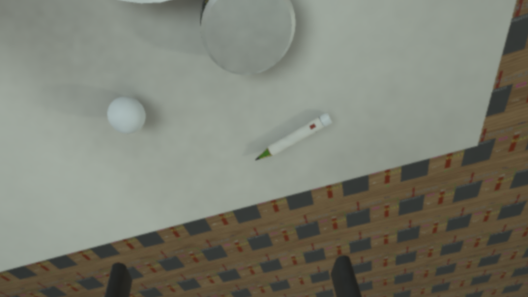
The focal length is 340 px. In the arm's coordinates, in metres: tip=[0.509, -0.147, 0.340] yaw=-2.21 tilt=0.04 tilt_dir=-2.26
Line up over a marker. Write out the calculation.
Marker: at (296, 135)
Where the gripper would land: (211, 27)
Gap right in the picture ≈ 0.097 m
Gap up in the picture ≈ -0.140 m
Picture right, in the arm's axes = (cos(yaw), sin(yaw)) = (cos(-2.21), sin(-2.21)) = (-0.597, -0.803)
Picture up, in the arm's axes = (-sin(yaw), cos(yaw)) = (0.803, -0.597)
Move = gap right × picture right + gap up × picture up = 0.097 × (-0.597, -0.803) + (-0.140) × (0.803, -0.597) = (-0.170, 0.006) m
New position = tip + move = (0.509, -0.147) + (-0.170, 0.006) = (0.339, -0.141) m
Distance to move = √((-0.170)² + 0.006²) = 0.170 m
Lined up before the move (within 0.02 m)? 0.170 ≥ 0.02, so no
